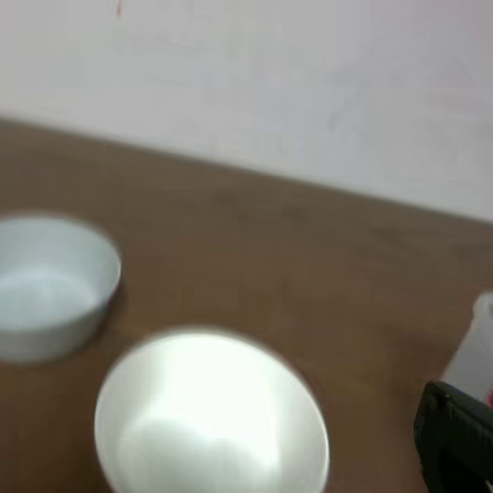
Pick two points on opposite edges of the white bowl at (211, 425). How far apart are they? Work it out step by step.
Real span ≈ 12.0 cm
Edge pixels: (96, 410), (319, 410)
Span in the image = 319 - 96 = 223 px
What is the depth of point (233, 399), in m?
0.278
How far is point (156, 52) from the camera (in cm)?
54.2
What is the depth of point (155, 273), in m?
0.391
